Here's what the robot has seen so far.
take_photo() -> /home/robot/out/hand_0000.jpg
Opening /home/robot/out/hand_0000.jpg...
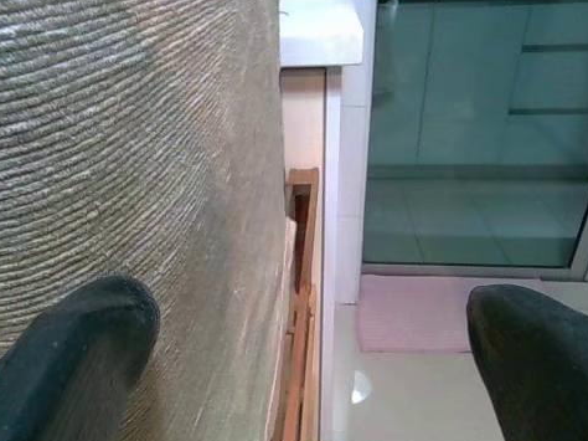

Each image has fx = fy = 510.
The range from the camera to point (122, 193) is 103 millimetres.
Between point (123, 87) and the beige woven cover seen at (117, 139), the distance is 11 millimetres.
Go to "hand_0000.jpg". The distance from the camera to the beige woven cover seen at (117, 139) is 100 millimetres.
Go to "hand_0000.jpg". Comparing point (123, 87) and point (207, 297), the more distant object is point (207, 297).
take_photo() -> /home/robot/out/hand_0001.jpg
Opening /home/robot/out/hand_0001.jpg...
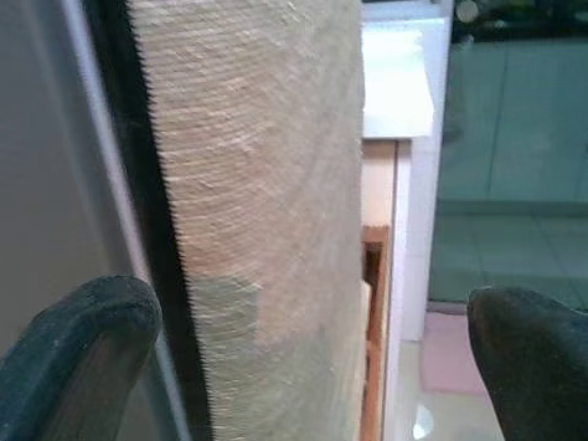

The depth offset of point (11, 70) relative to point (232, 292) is -29 millimetres.
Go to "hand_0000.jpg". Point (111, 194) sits 100 millimetres from the camera.
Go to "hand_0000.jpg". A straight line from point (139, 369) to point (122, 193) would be 36 millimetres long.
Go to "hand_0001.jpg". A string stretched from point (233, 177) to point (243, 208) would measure 11 millimetres.
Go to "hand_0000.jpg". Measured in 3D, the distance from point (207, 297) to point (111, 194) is 67 millimetres.
